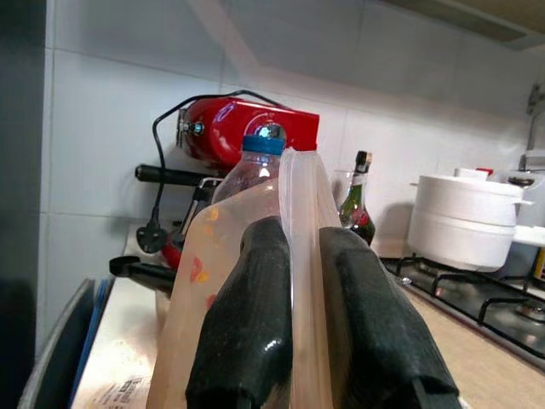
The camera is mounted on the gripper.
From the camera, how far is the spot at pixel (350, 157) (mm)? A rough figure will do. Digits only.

802

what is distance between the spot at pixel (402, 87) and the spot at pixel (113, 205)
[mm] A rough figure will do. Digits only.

682

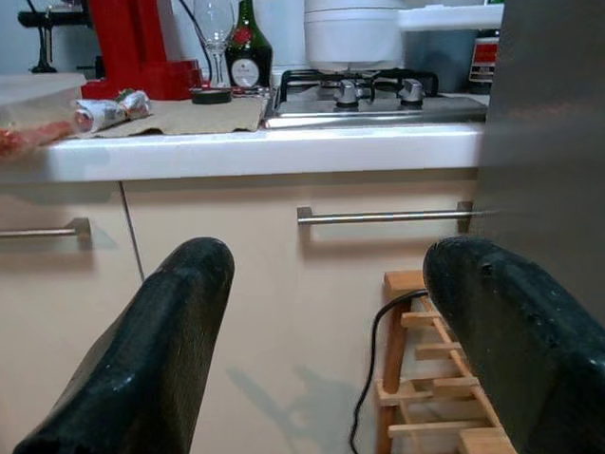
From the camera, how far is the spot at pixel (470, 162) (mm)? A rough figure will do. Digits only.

402

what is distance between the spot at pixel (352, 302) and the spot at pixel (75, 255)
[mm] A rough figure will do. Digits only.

337

